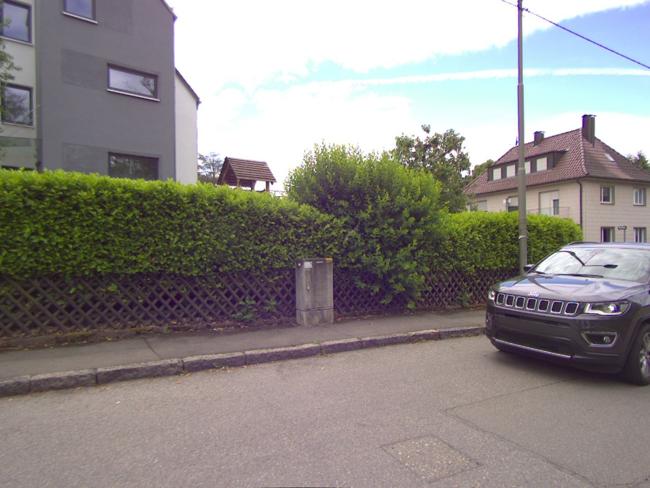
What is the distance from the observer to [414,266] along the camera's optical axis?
8.25m

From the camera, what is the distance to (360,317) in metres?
7.55

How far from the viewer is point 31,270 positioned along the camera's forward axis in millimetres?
5265

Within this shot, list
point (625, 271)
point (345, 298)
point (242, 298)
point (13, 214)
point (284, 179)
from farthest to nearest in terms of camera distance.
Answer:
1. point (284, 179)
2. point (345, 298)
3. point (242, 298)
4. point (625, 271)
5. point (13, 214)

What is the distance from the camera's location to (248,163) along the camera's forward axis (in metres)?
10.8

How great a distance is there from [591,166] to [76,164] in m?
32.2

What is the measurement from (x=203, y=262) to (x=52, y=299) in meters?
2.15

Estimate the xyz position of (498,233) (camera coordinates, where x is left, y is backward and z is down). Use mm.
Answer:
(-4363, -10329, -251)

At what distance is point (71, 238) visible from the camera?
214 inches

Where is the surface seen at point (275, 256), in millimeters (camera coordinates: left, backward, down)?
(906, -7229, 218)

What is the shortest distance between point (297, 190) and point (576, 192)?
27329mm

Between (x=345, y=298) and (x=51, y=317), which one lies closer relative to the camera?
(x=51, y=317)

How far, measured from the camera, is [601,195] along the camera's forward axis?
103 ft

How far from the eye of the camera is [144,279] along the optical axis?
22.0 feet

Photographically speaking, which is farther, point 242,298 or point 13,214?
point 242,298

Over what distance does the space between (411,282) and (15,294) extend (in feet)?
21.7

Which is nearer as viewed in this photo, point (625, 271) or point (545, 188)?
point (625, 271)

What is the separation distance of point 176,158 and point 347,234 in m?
12.5

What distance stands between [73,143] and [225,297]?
9360 mm

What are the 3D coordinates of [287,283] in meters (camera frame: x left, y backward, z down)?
(0.69, -7.31, 0.70)

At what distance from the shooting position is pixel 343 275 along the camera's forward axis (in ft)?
25.8

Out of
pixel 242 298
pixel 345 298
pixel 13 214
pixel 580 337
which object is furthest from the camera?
pixel 345 298

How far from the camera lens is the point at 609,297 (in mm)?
4721
